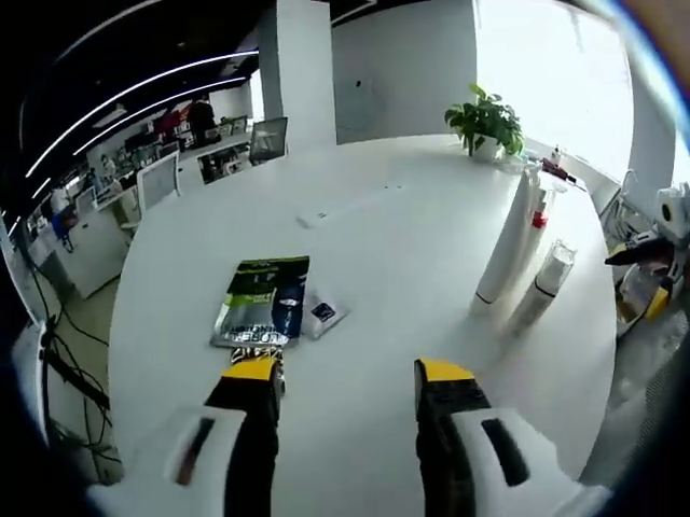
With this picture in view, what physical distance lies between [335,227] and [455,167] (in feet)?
1.89

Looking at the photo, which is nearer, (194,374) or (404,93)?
(194,374)

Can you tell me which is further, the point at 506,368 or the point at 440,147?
the point at 440,147

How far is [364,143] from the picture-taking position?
3.362 ft

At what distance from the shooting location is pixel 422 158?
0.78 meters

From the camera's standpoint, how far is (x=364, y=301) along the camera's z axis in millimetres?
273

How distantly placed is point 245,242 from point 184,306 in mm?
164

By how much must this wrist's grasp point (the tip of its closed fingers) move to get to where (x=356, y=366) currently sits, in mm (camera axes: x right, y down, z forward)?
(10, 57, 83)

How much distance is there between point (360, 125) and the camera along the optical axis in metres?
3.00

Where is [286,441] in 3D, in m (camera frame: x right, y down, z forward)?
(-0.056, 0.162, 0.147)

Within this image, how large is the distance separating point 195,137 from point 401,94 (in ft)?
10.46

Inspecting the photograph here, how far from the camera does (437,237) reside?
0.37 m

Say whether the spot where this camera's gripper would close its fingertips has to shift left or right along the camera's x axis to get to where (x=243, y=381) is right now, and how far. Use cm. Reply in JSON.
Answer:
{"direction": "left", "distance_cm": 4.3}

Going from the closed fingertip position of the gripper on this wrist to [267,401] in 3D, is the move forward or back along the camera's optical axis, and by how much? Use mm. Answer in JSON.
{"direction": "back", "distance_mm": 53}

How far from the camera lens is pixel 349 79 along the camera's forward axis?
2.69 metres

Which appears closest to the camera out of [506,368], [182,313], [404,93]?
[506,368]

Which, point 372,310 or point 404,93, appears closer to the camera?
point 372,310

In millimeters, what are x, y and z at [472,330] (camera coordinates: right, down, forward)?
(143, 83, 226)

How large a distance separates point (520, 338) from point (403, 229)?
0.863 feet

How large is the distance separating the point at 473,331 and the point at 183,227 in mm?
636

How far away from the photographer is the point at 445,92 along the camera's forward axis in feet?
6.19

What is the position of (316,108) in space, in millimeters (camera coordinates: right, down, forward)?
(-405, -1860, 2353)

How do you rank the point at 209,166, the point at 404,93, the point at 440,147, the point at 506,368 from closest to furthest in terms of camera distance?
the point at 506,368 → the point at 440,147 → the point at 209,166 → the point at 404,93

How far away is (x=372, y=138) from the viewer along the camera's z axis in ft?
9.94

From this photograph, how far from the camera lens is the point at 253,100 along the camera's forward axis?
13.620 ft

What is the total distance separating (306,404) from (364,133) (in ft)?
11.59

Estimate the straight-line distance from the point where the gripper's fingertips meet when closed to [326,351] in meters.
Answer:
0.11
